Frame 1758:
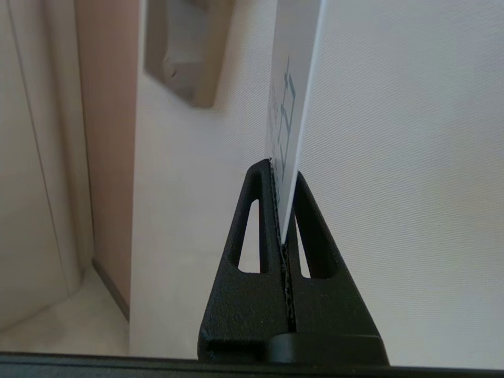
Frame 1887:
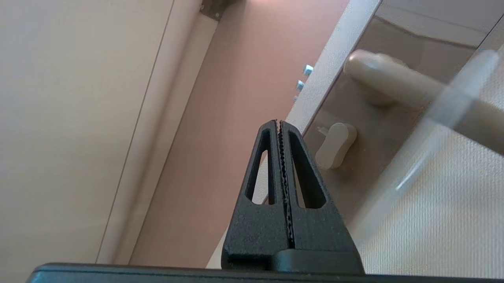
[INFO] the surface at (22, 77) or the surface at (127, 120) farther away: surface at (127, 120)
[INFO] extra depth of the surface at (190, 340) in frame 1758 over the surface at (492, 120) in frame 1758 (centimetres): 37.8
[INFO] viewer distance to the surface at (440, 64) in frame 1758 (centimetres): 16.4
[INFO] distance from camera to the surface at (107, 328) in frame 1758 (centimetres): 93.3
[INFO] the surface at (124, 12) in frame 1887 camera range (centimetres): 38.1
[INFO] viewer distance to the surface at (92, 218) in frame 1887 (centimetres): 54.7
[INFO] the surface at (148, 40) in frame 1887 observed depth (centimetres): 42.2
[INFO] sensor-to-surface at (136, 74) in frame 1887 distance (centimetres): 44.0
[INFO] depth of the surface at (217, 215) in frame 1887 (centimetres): 46.3
